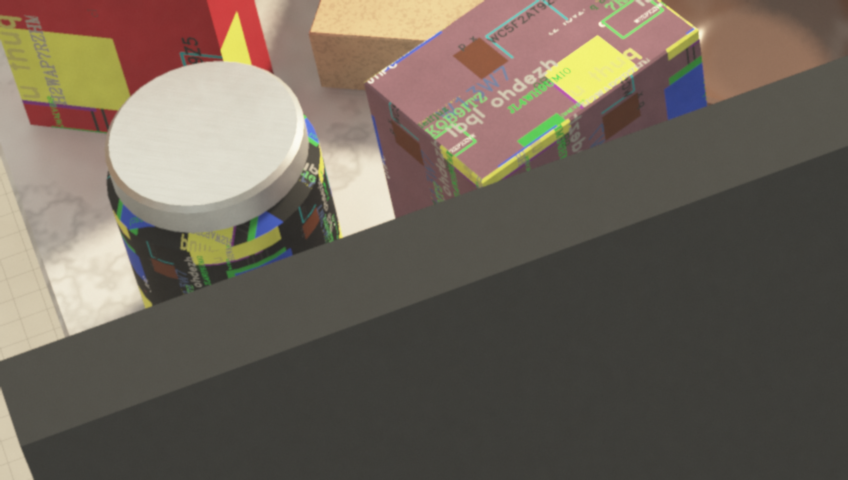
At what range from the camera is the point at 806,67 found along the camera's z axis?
1319mm

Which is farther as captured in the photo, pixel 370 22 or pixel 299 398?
pixel 370 22

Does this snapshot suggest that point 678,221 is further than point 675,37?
No

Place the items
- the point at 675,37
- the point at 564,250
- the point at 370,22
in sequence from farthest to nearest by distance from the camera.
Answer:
the point at 370,22
the point at 675,37
the point at 564,250

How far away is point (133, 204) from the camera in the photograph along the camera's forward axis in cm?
118.4

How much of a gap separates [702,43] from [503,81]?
0.244 metres

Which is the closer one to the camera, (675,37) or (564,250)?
(564,250)

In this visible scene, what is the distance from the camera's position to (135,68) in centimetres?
131.8

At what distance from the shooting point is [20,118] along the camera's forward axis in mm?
1372

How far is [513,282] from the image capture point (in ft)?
1.868

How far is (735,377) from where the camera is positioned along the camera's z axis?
611 millimetres

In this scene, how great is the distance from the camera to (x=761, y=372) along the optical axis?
0.613m

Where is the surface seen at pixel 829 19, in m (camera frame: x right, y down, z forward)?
(0.168, -0.091, 1.333)

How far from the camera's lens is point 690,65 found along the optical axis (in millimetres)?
1121

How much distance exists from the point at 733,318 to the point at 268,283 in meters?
0.089

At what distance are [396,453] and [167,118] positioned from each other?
2.036ft

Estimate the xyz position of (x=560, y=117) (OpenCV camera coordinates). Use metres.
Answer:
(0.046, -0.042, 1.094)

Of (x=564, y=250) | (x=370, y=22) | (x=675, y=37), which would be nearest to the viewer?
(x=564, y=250)

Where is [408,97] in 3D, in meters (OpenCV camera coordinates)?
(-0.005, -0.049, 1.110)

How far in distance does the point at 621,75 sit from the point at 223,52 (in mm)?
246

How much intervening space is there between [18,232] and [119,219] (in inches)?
54.40

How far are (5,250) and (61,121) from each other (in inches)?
47.62

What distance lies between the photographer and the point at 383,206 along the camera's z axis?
1.311m
